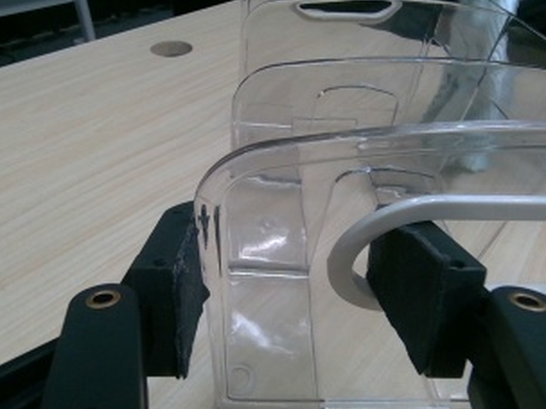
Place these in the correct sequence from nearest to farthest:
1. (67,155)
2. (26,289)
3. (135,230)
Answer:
1. (26,289)
2. (135,230)
3. (67,155)

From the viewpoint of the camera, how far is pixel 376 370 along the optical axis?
18.7cm

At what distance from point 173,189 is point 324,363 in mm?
160

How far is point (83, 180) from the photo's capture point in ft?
0.921

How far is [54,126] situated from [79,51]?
0.165 meters

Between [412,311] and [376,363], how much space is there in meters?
0.124

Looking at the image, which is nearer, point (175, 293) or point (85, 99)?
point (175, 293)

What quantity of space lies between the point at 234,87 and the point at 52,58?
21.6 cm

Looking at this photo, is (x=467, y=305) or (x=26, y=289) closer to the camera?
(x=467, y=305)

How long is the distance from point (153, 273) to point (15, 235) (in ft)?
0.720

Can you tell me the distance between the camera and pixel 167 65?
427 mm

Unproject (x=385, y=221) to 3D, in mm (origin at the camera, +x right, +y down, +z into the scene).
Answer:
(24, 4, 84)

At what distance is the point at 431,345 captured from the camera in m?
0.074

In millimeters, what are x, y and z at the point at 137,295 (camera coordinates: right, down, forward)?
(-25, 17, 71)

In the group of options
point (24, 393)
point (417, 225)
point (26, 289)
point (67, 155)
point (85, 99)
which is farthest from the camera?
point (85, 99)

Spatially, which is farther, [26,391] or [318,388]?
[318,388]

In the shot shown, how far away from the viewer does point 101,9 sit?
7.176ft

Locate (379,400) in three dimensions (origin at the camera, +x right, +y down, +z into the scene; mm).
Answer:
(48, 89, 178)

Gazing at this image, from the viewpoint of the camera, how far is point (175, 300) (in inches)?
2.85

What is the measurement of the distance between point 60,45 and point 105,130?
2.048 metres

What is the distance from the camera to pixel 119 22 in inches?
88.24

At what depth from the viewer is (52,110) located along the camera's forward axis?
1.139 feet

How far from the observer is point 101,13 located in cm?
219.3
